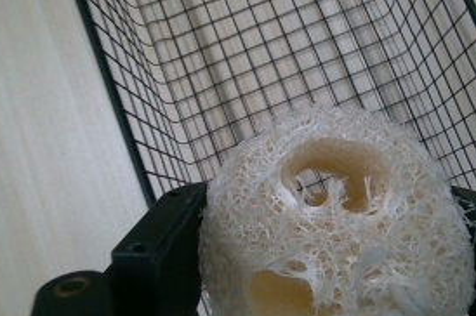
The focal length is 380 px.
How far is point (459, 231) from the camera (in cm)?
7.9
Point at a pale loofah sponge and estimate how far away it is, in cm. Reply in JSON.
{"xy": [339, 276], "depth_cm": 7.4}
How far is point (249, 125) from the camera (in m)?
0.23
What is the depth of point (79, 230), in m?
0.23
